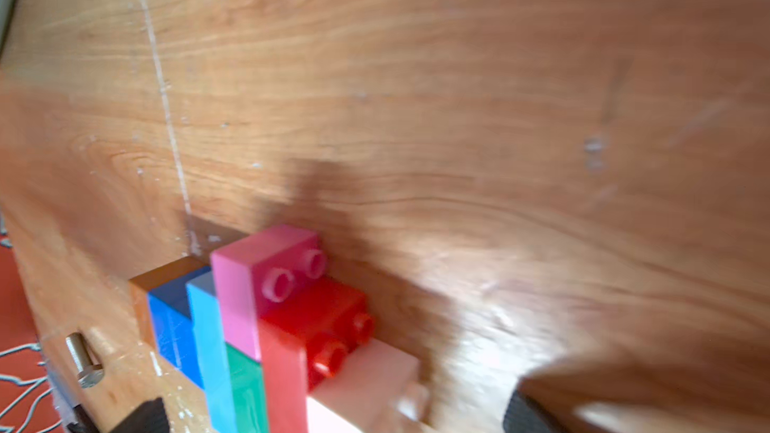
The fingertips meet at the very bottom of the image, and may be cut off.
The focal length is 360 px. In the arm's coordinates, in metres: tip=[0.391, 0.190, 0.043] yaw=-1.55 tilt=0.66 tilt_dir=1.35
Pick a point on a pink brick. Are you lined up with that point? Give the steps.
Pink brick: pixel (264, 266)
Going straight down, the gripper lands at: (339, 418)
Error right in the image ≈ -0.031 m
Error up in the image ≈ 0.031 m
Image right, in the arm's axes = (cos(yaw), sin(yaw)) = (cos(-1.55), sin(-1.55)) = (0.021, -1.000)
Image up, in the arm's axes = (-sin(yaw), cos(yaw)) = (1.000, 0.021)
Move = error right × image right + error up × image up = -0.031 × (0.021, -1.000) + 0.031 × (1.000, 0.021) = (0.030, 0.032) m
Goal = tip + move = (0.391, 0.190) + (0.030, 0.032) = (0.421, 0.222) m
Distance to move = √(0.030² + 0.032²) = 0.044 m
Lined up (within 0.02 m)? 0.044 ≥ 0.02, so no
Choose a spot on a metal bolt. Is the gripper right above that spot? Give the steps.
Metal bolt: pixel (88, 372)
Going straight down, the gripper lands at: (339, 418)
Error right in the image ≈ -0.336 m
Error up in the image ≈ -0.177 m, after correcting for the viewing angle (in raw pixels, the point is above the landing spot)
Image right, in the arm's axes = (cos(yaw), sin(yaw)) = (cos(-1.55), sin(-1.55)) = (0.021, -1.000)
Image up, in the arm's axes = (-sin(yaw), cos(yaw)) = (1.000, 0.021)
Move = error right × image right + error up × image up = -0.336 × (0.021, -1.000) + (-0.177) × (1.000, 0.021) = (-0.184, 0.332) m
Goal = tip + move = (0.391, 0.190) + (-0.184, 0.332) = (0.207, 0.522) m
Distance to move = √((-0.184)² + 0.332²) = 0.380 m
Lined up (within 0.02 m)? 0.380 ≥ 0.02, so no
